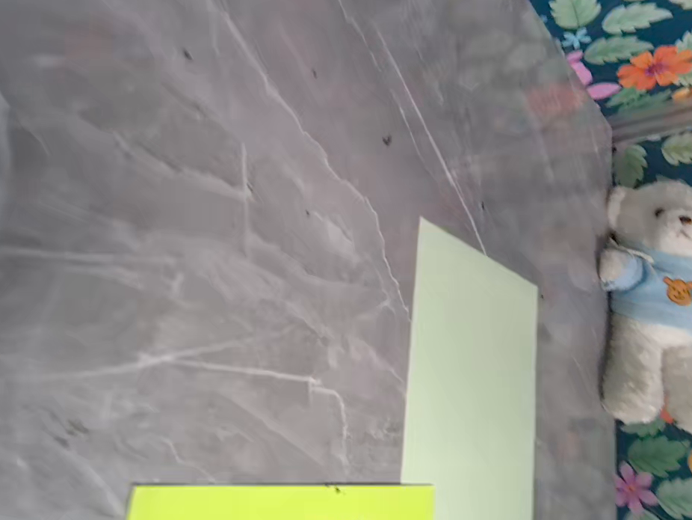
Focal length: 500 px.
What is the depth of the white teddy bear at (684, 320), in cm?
61.9
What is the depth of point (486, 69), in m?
0.448
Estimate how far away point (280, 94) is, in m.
0.259
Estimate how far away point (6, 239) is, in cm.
16.4
